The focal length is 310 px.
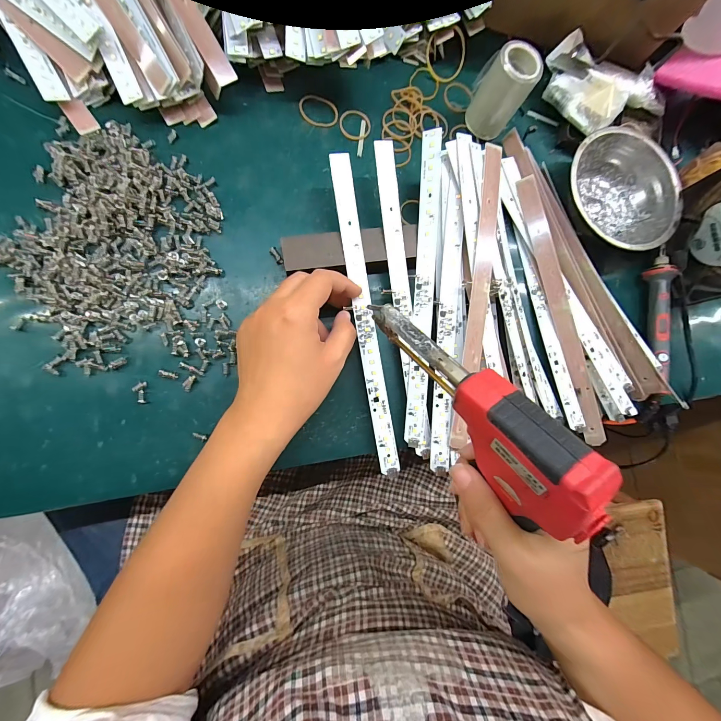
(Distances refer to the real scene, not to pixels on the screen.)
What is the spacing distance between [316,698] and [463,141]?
1.362 feet

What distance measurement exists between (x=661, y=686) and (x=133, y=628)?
352 millimetres

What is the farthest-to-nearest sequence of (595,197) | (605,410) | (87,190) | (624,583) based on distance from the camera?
(624,583) > (595,197) > (605,410) > (87,190)

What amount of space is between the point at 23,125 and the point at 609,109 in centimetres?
54.1

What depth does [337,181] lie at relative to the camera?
27.3cm

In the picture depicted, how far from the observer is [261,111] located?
0.300m

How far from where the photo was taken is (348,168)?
0.898ft

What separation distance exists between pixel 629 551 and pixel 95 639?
2.524 feet

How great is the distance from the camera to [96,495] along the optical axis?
0.250 metres

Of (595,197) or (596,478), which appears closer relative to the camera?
(596,478)

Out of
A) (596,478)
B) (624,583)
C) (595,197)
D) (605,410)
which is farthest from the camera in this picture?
(624,583)

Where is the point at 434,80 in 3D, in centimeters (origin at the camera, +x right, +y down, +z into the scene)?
(8.0, -30.4, 33.8)

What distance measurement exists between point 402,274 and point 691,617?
1.904m

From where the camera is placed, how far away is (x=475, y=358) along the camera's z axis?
11.00 inches

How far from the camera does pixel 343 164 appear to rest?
0.895 feet

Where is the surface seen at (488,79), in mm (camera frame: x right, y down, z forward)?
(122, -268, 297)

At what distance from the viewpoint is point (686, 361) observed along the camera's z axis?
0.342 metres

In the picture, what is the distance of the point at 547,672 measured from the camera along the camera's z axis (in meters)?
0.213

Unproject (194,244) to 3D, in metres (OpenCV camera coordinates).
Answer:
(-0.146, -0.102, 0.274)

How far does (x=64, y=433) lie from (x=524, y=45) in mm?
510

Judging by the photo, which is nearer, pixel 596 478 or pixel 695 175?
pixel 596 478

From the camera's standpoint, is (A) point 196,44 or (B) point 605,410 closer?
(A) point 196,44

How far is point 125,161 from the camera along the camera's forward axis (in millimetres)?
264
